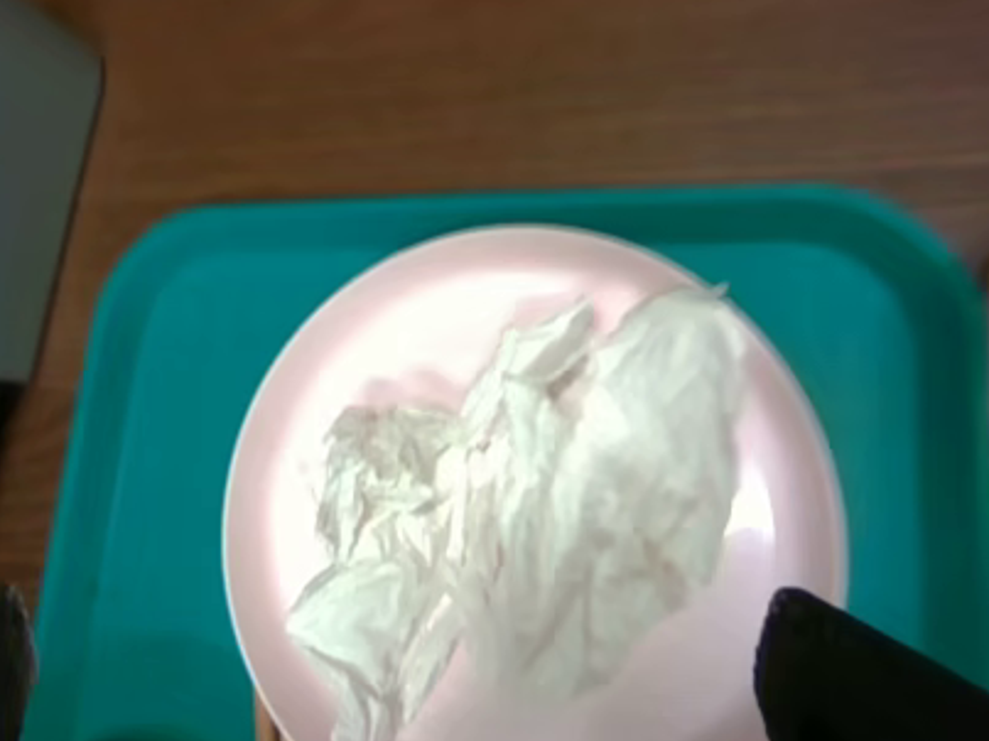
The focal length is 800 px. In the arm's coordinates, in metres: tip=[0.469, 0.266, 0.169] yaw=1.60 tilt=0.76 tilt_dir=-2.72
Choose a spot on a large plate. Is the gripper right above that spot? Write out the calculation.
Large plate: pixel (352, 342)
Going straight down, the gripper lands at: (573, 583)
Offset right in the picture ≈ -0.072 m
Offset up in the picture ≈ 0.079 m
Picture right, in the arm's axes = (cos(yaw), sin(yaw)) = (cos(1.60), sin(1.60)) = (-0.029, 1.000)
Picture up, in the arm's axes = (-sin(yaw), cos(yaw)) = (-1.000, -0.029)
Move = offset right × picture right + offset up × picture up = -0.072 × (-0.029, 1.000) + 0.079 × (-1.000, -0.029) = (-0.077, -0.074) m
Goal = tip + move = (0.469, 0.266) + (-0.077, -0.074) = (0.392, 0.192) m
Length of the move = √((-0.077)² + (-0.074)²) = 0.107 m
Lined up (within 0.02 m)? 0.107 ≥ 0.02, so no
